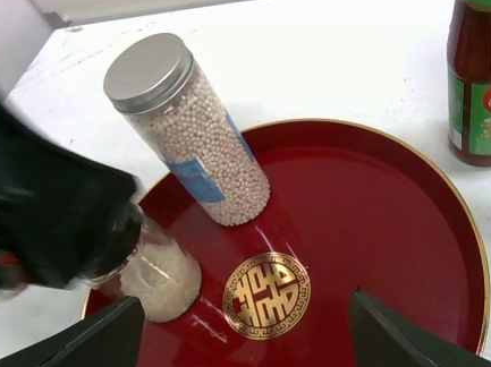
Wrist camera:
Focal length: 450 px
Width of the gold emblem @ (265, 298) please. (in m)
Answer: Approximately 0.068 m
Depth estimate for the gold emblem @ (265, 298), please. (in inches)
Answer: Approximately 13.1 in
